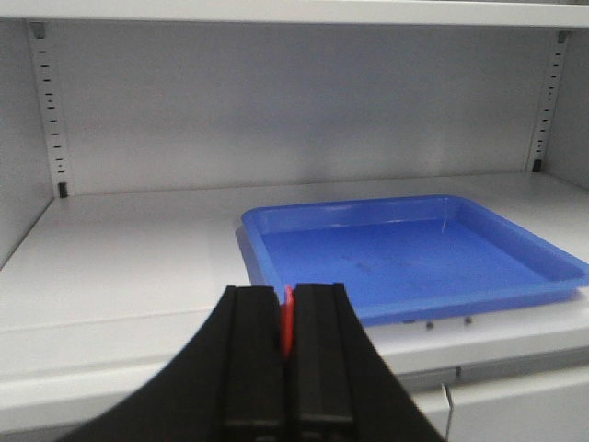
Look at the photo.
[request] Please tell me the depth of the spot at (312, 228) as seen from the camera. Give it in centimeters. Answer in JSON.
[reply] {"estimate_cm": 60.9}
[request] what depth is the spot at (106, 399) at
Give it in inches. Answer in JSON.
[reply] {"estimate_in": 13.6}
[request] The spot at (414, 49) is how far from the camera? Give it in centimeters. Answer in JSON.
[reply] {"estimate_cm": 76.8}
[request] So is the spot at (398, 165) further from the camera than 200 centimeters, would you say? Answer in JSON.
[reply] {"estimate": false}
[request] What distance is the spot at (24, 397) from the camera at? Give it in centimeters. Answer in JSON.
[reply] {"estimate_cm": 34.1}
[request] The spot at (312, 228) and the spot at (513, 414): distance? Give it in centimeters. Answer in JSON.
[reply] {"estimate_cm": 30.1}
